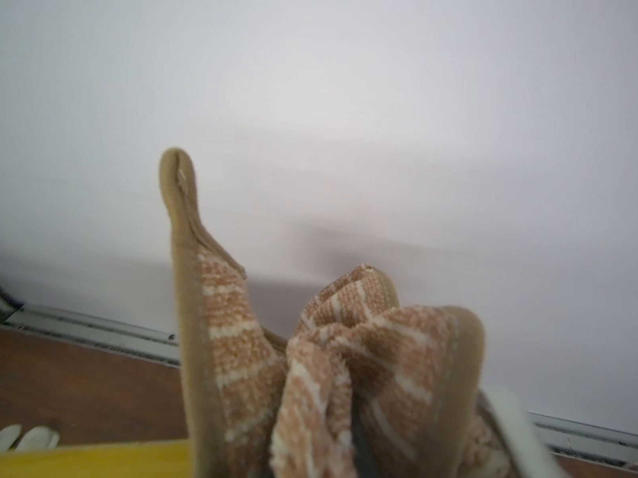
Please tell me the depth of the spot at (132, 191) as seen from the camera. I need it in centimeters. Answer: Depth: 25.5 centimeters.
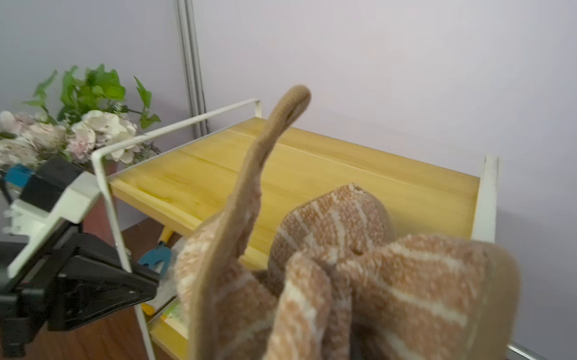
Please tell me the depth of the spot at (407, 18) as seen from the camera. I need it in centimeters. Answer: Depth: 41.6 centimeters.
